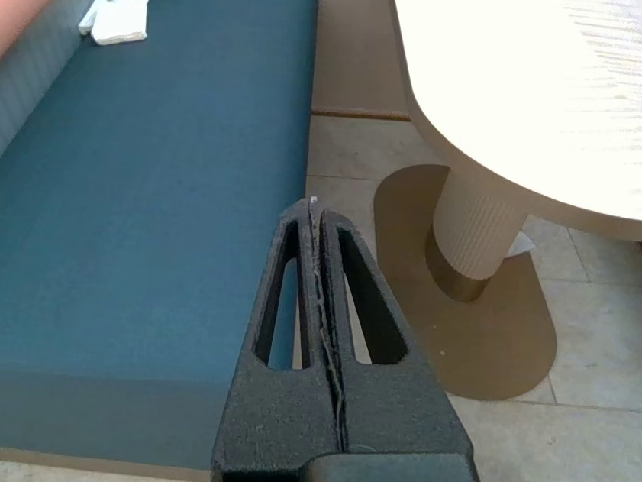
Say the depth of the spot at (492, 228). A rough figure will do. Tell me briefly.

Close to 44 inches.

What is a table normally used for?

A table is normally used for holding things such as food, drinks or work at a handy height.

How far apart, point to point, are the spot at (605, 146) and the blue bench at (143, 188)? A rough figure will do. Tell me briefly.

I'd say 24 inches.

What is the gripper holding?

Nothing, it's empty.

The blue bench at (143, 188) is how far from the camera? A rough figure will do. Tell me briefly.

The blue bench at (143, 188) sits about 30 inches away.

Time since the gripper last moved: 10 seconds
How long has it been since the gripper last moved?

It has been 10 seconds since the gripper last moved.

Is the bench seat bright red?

No, the bench seat is blue.

